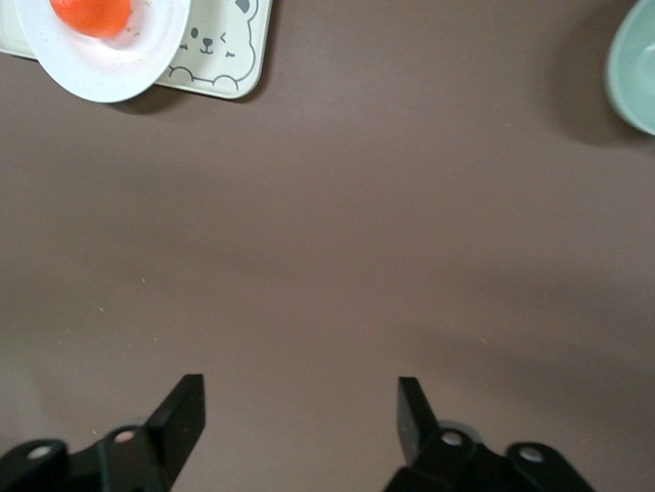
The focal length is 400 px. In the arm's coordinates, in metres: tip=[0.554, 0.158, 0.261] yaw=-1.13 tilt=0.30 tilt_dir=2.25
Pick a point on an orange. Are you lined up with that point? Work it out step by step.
Orange: pixel (92, 17)
Spot straight below the gripper: (390, 258)
Error right in the picture ~ -0.303 m
Error up in the picture ~ 0.248 m
Picture right, in the arm's axes = (cos(yaw), sin(yaw)) = (cos(-1.13), sin(-1.13)) = (0.427, -0.904)
Picture up, in the arm's axes = (-sin(yaw), cos(yaw)) = (0.904, 0.427)
Move = error right * picture right + error up * picture up = -0.303 * (0.427, -0.904) + 0.248 * (0.904, 0.427) = (0.095, 0.380) m
New position = tip + move = (0.554, 0.158) + (0.095, 0.380) = (0.649, 0.538) m
Distance to move = sqrt(0.095**2 + 0.380**2) = 0.392 m
Lined up (within 0.02 m)? 0.392 >= 0.02, so no
